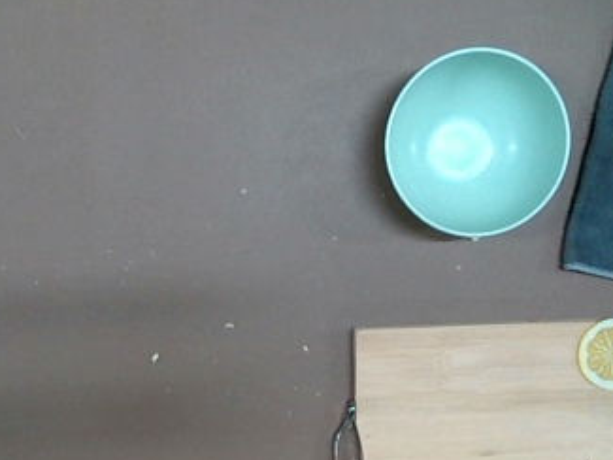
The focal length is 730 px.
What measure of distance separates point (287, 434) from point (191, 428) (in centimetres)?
7.9

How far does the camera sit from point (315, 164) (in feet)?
1.912

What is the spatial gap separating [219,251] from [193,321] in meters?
0.060

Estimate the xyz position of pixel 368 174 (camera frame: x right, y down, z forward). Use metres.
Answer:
(0.048, -0.042, 0.586)

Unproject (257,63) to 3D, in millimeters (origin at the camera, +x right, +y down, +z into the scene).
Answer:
(-39, -127, 576)

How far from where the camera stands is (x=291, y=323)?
58.6 cm

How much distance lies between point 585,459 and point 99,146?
1.530 ft

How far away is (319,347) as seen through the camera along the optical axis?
1.932 feet

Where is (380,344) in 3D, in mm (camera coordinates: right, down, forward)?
(58, 91, 580)

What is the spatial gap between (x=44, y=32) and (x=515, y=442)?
49.3cm

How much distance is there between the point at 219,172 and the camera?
577 millimetres

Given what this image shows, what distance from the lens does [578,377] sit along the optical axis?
1.946 ft

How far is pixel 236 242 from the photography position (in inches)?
22.84

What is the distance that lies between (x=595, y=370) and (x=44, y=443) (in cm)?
45.2

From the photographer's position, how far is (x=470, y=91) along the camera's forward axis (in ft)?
1.873

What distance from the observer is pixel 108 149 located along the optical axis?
0.570 m

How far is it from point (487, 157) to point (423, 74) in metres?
0.087

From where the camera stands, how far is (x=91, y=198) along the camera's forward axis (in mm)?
570
